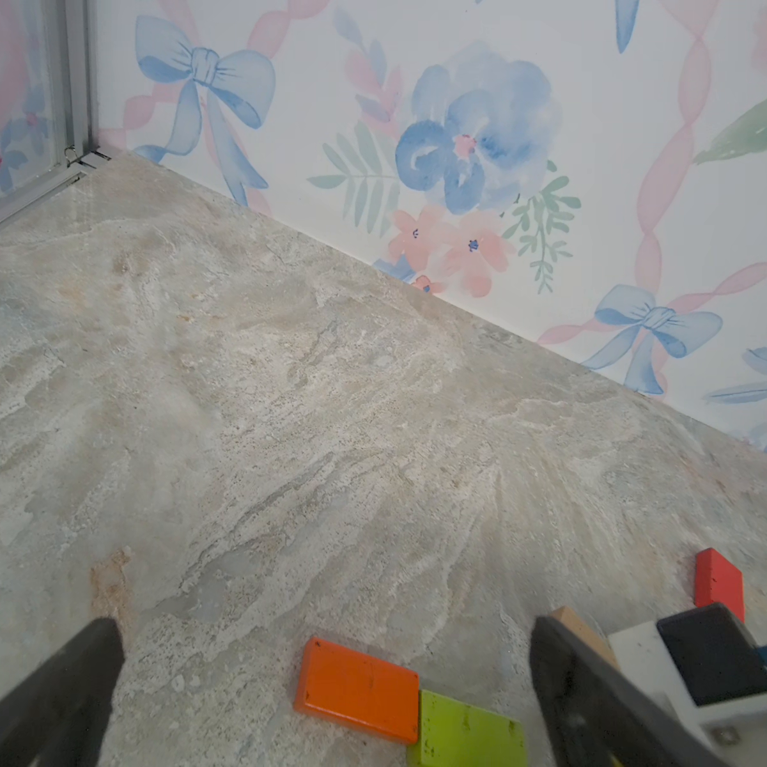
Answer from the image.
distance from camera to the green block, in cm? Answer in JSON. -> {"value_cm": 21.5}
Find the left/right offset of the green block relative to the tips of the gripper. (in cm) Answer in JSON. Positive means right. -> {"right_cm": 7.1}
